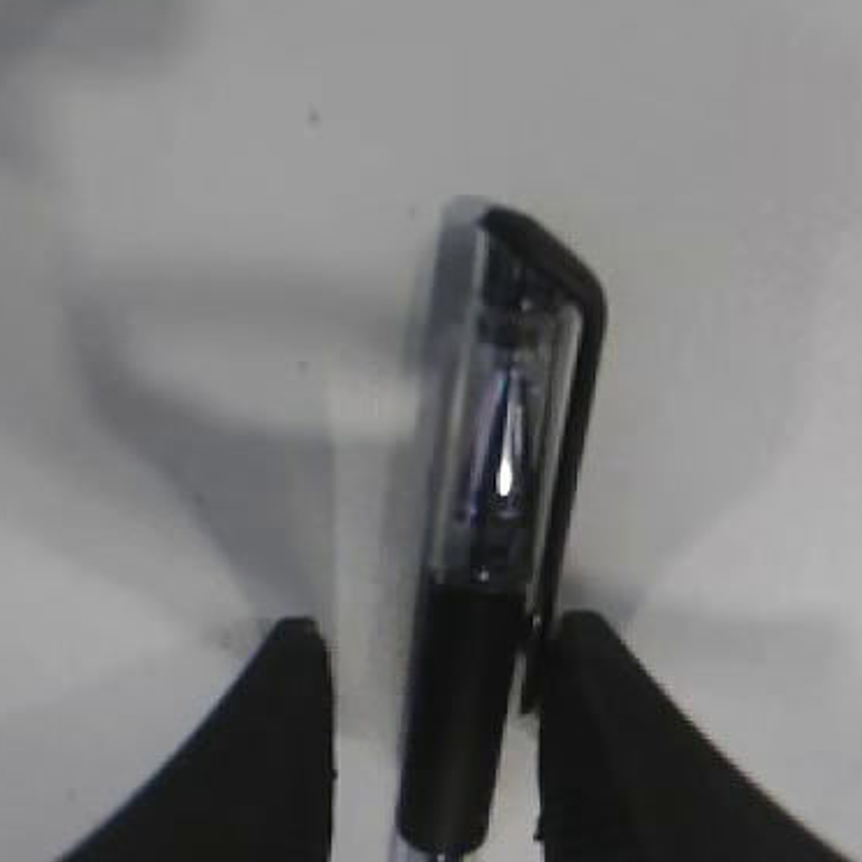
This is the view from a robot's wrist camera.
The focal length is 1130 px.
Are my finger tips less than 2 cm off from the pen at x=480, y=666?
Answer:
yes
